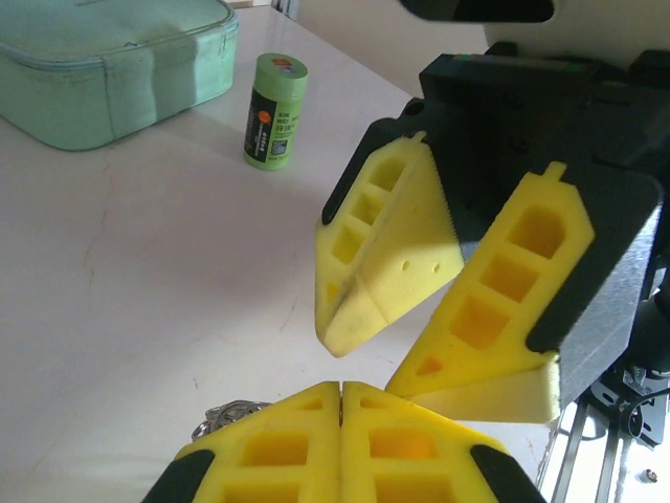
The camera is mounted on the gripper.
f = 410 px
length estimate for the green cylinder ... 0.11 m
width of the green cylinder in scene ... 0.05 m
sensor-to-pale green case distance ... 0.34 m
